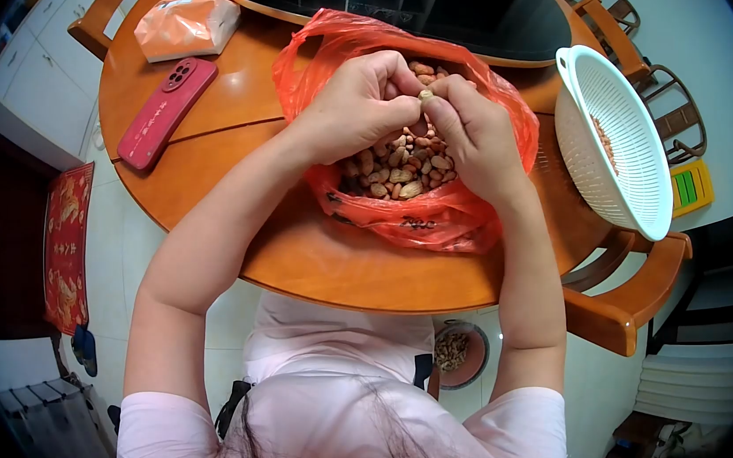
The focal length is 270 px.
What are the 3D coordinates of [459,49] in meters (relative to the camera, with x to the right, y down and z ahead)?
(0.094, -0.181, 0.218)

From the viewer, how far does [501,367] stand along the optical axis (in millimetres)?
272

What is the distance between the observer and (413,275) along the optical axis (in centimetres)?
26.9

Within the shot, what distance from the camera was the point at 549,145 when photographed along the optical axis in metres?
0.330

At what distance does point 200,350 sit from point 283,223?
16.3 centimetres

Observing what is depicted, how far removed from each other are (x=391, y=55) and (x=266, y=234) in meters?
0.199

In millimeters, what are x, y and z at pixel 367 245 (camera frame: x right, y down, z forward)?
(1, 16, 269)

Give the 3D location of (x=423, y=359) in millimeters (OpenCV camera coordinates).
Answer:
(106, 245, 459)

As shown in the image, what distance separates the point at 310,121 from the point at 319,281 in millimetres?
150

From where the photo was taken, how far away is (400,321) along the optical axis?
0.517 m

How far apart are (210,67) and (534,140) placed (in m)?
0.394

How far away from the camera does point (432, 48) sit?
0.757 ft

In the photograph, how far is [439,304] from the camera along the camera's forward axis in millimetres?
269

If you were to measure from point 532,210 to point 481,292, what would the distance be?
111 millimetres

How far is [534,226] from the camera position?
8.34 inches

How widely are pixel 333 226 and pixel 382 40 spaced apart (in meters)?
0.207

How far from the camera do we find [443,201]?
22.5 cm

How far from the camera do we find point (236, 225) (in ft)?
0.622
